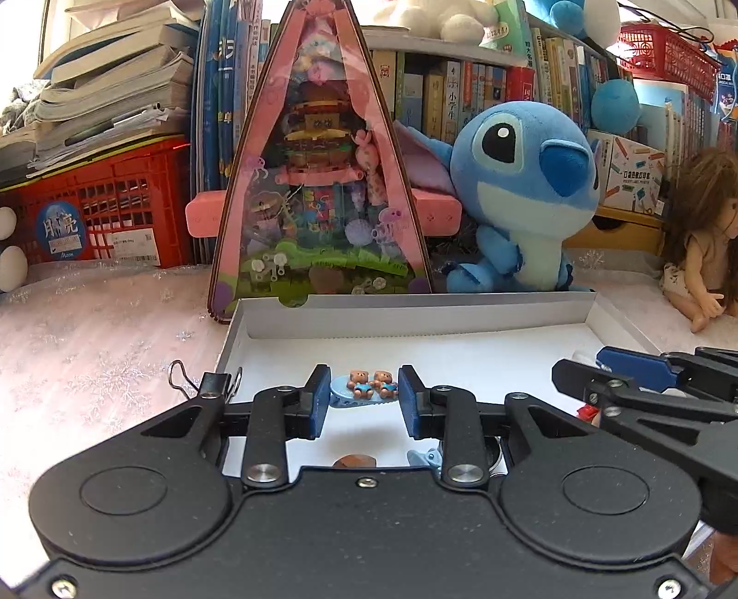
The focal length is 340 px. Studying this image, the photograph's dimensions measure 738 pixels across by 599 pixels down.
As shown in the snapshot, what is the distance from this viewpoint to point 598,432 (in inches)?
2.59

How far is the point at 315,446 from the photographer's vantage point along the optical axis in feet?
0.552

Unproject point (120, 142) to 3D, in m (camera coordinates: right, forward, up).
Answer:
(-0.230, 0.238, 0.138)

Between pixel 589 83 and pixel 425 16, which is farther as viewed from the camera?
pixel 589 83

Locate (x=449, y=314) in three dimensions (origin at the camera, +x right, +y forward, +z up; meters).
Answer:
(0.060, 0.247, -0.017)

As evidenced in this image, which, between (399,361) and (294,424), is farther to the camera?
(399,361)

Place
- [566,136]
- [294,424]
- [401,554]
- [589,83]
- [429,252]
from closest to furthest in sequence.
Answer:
[401,554] → [294,424] → [566,136] → [429,252] → [589,83]

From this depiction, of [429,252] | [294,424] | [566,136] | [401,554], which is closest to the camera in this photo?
[401,554]

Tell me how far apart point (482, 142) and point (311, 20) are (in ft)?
0.513

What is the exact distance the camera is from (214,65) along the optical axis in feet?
0.840

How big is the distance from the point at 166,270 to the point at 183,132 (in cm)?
14.4

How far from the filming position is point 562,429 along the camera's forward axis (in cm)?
7.6

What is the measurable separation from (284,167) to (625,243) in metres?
0.435

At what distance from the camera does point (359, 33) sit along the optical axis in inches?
6.62

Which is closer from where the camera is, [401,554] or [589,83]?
[401,554]

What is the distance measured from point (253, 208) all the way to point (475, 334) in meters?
0.190

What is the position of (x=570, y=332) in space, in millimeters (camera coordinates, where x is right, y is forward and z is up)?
(175, 258, -37)

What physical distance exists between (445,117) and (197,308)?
0.322 metres

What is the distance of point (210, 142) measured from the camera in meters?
0.296

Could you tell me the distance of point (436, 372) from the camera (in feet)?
0.727

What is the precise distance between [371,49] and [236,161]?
0.679 ft

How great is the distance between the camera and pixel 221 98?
0.899 ft

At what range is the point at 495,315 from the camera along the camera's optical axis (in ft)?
0.825
